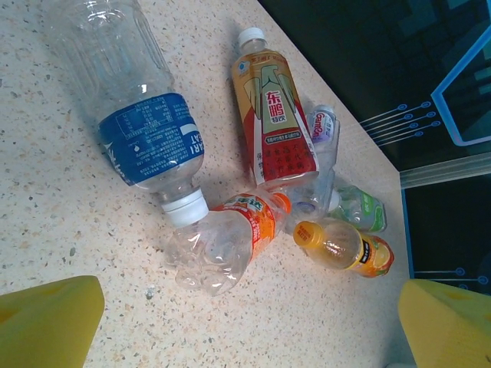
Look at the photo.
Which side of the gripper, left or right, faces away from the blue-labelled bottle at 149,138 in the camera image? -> Right.
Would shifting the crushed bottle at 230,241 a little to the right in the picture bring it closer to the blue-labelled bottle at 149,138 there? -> No.
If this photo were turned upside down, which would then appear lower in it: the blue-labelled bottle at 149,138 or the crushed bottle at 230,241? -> The blue-labelled bottle.
